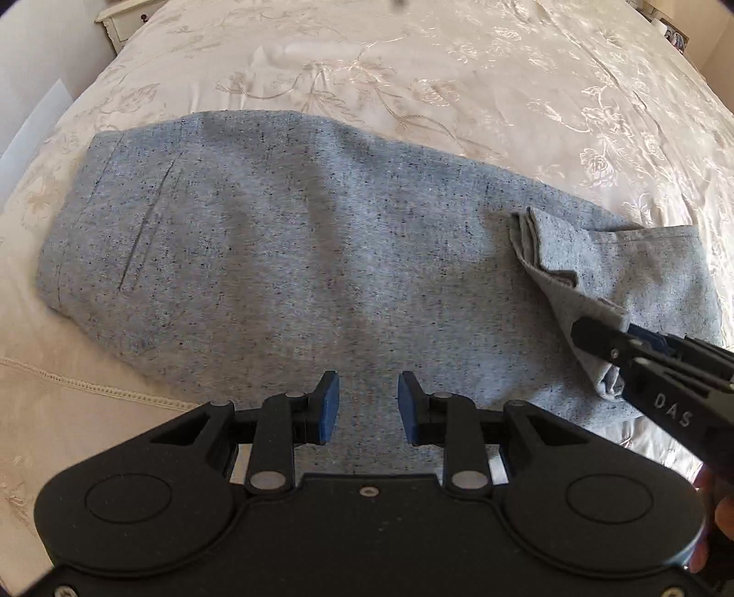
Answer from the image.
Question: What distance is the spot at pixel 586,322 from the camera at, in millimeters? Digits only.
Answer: 153

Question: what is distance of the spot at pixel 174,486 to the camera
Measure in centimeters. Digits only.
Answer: 5.2

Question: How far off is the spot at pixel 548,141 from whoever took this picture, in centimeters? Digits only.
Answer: 28.5

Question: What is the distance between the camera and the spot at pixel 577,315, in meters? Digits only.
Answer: 0.163

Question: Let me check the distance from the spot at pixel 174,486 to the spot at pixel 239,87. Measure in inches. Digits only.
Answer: 13.5

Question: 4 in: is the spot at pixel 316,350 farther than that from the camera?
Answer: Yep.

